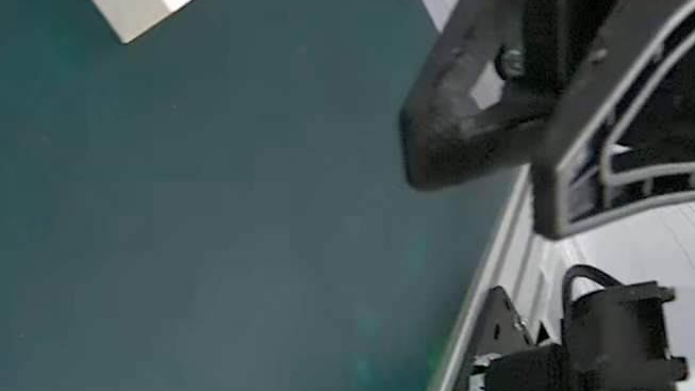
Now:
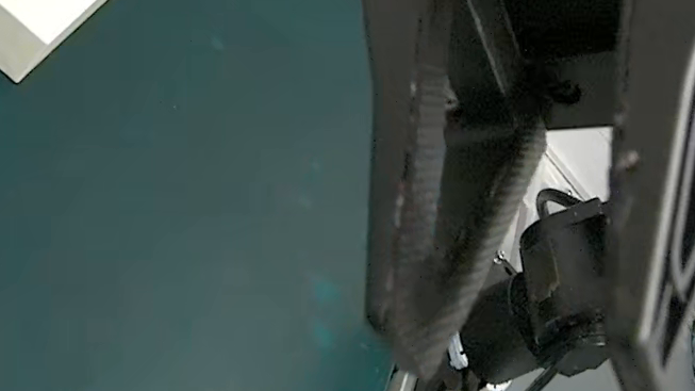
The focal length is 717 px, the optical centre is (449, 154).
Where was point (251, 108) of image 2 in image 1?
[324, 121]
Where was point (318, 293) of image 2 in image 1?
[361, 323]
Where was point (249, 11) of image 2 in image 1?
[333, 25]
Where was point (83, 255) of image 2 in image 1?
[161, 234]
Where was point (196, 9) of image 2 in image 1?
[288, 11]
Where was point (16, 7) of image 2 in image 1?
out of view
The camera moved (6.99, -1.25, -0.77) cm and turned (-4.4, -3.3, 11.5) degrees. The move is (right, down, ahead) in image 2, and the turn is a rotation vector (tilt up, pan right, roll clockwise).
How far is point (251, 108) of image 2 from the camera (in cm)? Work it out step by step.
Match in image 1: (324, 121)
Lens distortion: small
Corrected for the turn = (324, 121) rotated by (4.4, 3.3, -11.5) degrees = (356, 88)
Parallax in x = 356 - 251 = 105 px
Pixels from centre = 356 - 449 = -93 px
Depth = (focal length * move right - pixels from centre * move ahead) / parallax = (717 * 6.99 - (-93) * (-0.77)) / 105 = (5011.83 - 71.61) / 105 = 4940.22 / 105 = 47.0 cm
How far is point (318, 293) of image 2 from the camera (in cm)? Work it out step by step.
Match in image 1: (361, 323)
Lens distortion: small, but non-square pixels can throw off triangulation
Estimated depth ≈ 44.2 cm
